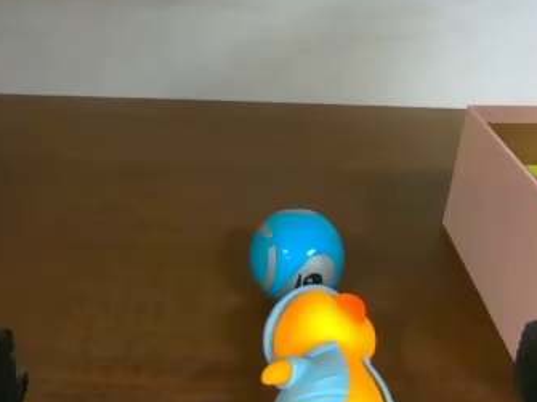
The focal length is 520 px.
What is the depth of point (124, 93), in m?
0.65
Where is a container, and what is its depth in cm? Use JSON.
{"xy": [529, 255], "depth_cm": 28.6}
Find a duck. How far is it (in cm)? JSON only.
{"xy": [319, 377], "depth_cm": 23.3}
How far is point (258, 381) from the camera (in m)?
0.29
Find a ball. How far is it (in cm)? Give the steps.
Location: (295, 250)
Edges: (250, 262), (343, 241)
Apparent size = √((343 - 250)² + (262 - 241)²) = 95 px
Physical size ≈ 5.9 cm
Depth = focal length × physical size / apparent size = 520 × 5.9 / 95 = 32.3 cm
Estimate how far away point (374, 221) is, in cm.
42.3
